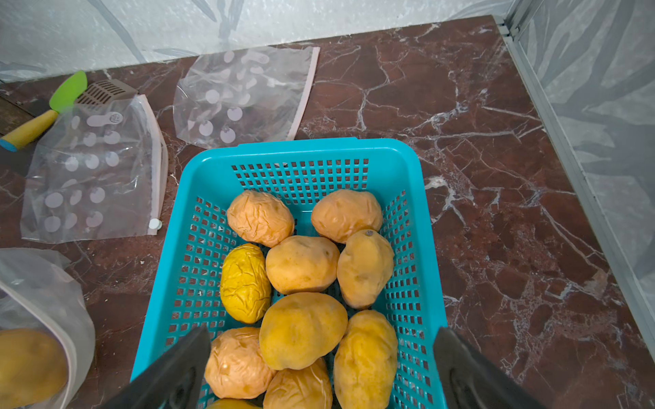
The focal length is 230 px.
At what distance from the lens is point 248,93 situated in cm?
41.8

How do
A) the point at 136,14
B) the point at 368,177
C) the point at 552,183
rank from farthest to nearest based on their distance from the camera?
the point at 136,14 → the point at 552,183 → the point at 368,177

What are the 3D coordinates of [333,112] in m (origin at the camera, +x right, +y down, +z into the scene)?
(0.025, -0.154, 0.406)

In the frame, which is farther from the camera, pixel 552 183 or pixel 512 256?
pixel 552 183

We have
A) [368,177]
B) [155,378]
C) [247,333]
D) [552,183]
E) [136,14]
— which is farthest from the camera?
[136,14]

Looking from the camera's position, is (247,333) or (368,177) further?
(368,177)

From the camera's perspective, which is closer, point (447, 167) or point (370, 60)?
point (447, 167)

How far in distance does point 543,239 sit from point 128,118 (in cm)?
68.6

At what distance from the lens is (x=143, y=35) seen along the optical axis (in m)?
0.491

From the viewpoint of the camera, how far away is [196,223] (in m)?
0.264

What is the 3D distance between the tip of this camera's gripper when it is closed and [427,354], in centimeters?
14.6

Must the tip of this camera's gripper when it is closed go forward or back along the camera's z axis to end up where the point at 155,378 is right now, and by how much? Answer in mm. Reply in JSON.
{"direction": "back", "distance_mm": 28}

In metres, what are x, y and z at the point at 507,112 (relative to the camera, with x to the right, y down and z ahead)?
(0.302, -0.142, 0.370)

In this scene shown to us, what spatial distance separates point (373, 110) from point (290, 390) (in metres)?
0.384

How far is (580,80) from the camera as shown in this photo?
36.6 cm

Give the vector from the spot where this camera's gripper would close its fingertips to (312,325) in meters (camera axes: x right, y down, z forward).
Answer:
(-0.008, 0.056, 0.125)

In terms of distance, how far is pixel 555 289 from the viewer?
0.914 feet

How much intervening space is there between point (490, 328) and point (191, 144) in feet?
1.648

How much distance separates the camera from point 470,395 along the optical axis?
75 mm

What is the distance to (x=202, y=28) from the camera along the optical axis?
18.91 inches

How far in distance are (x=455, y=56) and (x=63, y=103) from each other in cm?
78.1

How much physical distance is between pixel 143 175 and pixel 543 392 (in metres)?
0.605

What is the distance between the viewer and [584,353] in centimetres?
25.5

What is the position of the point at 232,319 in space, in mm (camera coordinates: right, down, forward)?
(-113, 137, 298)

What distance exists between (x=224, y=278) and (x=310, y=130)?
257 mm

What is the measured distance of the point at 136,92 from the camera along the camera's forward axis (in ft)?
1.553

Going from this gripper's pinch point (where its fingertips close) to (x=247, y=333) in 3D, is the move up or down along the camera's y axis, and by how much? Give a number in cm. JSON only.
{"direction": "down", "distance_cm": 8.0}
